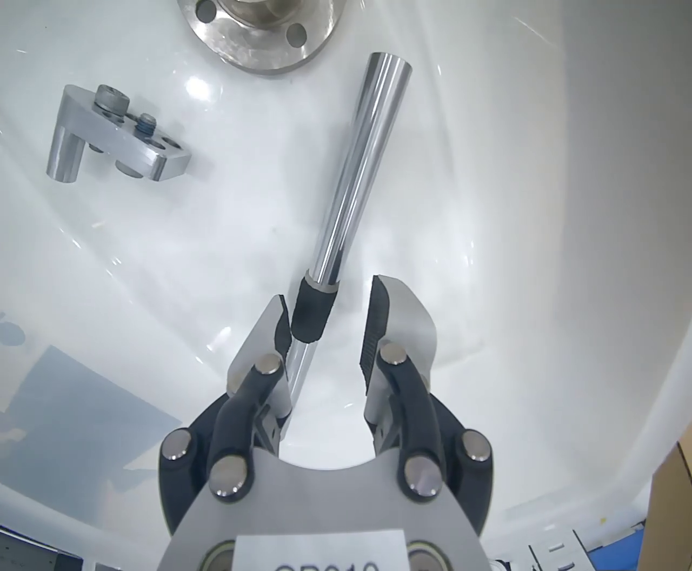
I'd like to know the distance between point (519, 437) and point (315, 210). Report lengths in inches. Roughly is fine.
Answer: About 11 inches
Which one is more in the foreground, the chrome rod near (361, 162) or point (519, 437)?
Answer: The chrome rod near (361, 162)
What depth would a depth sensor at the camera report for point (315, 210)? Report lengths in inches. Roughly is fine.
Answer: About 5 inches
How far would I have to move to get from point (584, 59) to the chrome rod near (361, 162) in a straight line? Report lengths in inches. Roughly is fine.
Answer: About 4 inches
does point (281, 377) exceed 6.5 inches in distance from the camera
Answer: No
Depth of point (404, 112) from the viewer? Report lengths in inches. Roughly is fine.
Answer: About 4 inches
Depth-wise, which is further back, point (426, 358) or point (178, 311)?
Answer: Point (178, 311)
